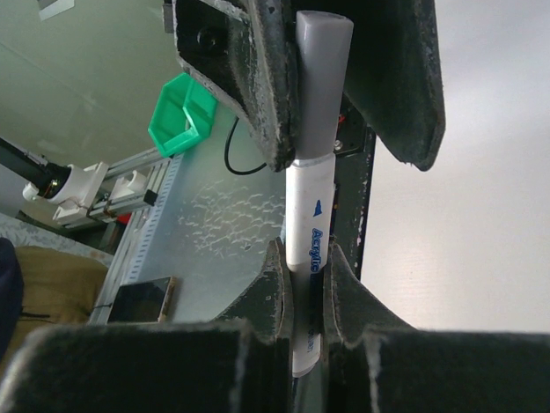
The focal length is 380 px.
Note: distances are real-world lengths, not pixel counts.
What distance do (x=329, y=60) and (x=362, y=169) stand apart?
43.7cm

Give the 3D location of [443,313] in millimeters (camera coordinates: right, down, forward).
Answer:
(163, 103, 349)

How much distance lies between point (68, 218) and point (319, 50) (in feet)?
3.527

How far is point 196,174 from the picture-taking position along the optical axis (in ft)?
2.528

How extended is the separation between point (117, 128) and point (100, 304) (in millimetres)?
1222

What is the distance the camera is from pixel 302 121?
82 millimetres

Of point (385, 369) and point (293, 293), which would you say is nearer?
point (385, 369)

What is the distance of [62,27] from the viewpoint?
1.335 meters

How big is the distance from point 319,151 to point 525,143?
0.385 meters

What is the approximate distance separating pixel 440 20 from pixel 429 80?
1.832 ft

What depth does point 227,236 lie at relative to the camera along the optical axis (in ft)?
2.014

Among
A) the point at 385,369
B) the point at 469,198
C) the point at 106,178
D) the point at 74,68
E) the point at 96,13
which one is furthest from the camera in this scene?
the point at 74,68

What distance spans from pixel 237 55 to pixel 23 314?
100.1cm

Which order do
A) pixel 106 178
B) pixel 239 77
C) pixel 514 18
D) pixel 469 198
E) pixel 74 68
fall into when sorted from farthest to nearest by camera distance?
pixel 74 68 → pixel 106 178 → pixel 514 18 → pixel 469 198 → pixel 239 77

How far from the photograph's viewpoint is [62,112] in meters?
1.717

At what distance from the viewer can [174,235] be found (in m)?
0.716

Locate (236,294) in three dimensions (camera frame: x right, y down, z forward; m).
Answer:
(-0.053, 0.123, 0.540)

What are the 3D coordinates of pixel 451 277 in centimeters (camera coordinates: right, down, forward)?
(17.5, 7.1, 36.0)

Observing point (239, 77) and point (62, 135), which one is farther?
point (62, 135)

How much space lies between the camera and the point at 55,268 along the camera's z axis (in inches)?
38.23

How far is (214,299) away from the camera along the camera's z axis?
1.849ft

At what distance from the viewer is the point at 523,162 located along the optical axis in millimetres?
364

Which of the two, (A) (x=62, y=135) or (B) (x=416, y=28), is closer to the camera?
(B) (x=416, y=28)
